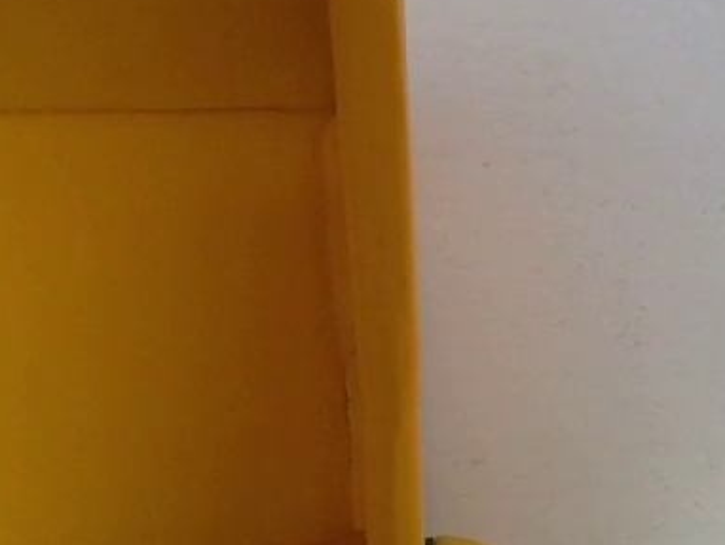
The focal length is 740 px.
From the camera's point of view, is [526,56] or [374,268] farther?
[526,56]

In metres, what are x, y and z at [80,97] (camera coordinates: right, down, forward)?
(-0.035, -0.022, 0.096)

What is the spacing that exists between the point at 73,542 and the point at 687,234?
0.311 feet

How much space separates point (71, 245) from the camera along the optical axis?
0.097 m

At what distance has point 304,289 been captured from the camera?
0.326 feet

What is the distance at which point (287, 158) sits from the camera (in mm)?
99

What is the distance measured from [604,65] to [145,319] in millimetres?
74

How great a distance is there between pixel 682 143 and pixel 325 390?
0.208 feet

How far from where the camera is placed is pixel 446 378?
0.101 metres

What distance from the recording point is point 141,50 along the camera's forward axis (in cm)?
9.3

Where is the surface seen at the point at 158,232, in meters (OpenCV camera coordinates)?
(-0.026, -0.005, 0.098)

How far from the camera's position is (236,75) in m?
0.095

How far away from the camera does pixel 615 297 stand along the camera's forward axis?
4.13 inches

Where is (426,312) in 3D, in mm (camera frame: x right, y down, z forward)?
(9, 5, 101)

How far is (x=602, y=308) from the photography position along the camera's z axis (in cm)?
10.4

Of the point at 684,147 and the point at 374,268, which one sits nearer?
the point at 374,268

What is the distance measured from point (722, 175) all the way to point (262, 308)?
7.0 cm

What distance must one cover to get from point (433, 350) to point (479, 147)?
0.029 meters

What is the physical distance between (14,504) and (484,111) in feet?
0.265

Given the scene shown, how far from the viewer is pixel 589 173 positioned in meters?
0.106
